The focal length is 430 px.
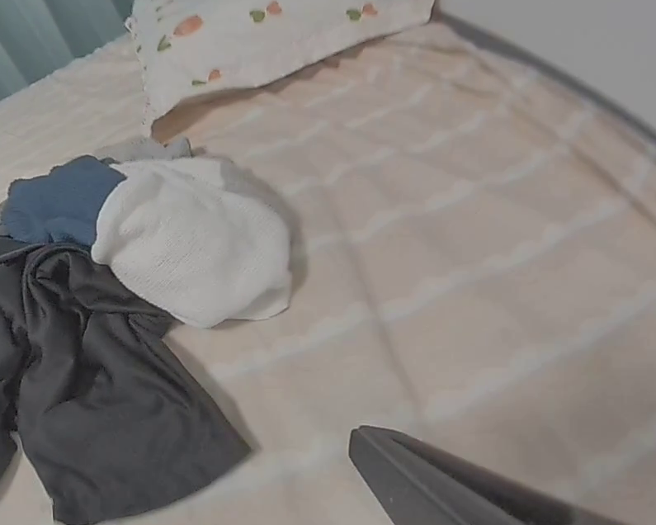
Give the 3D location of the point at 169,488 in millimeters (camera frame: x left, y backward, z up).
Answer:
(88, -239, -143)

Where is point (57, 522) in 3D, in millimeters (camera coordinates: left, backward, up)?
(160, -219, -179)

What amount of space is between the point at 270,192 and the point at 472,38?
12.71 inches

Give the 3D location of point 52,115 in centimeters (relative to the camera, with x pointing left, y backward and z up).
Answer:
(52.1, -68.4, 29.5)

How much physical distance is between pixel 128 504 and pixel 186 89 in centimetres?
47.1

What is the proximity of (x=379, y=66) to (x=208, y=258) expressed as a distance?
375mm

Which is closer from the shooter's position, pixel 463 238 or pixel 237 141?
pixel 463 238

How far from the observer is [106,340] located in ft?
0.965

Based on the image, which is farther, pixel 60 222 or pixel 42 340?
pixel 60 222

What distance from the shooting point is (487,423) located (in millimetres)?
261

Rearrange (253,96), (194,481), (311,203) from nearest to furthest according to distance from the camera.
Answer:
(194,481), (311,203), (253,96)

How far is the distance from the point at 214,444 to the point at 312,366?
0.083m

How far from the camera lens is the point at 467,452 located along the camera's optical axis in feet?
0.823

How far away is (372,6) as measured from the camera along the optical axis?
544 mm

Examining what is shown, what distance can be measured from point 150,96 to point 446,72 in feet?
1.234

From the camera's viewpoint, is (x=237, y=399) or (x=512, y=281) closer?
(x=237, y=399)

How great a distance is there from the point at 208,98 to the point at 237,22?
0.376 ft

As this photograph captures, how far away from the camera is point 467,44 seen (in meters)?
0.497

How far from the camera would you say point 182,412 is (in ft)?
0.877

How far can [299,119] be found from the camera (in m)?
0.492

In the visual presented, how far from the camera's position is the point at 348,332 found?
1.024ft

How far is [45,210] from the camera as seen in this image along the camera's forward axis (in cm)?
32.6

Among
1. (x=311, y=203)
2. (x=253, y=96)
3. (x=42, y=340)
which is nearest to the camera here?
(x=42, y=340)
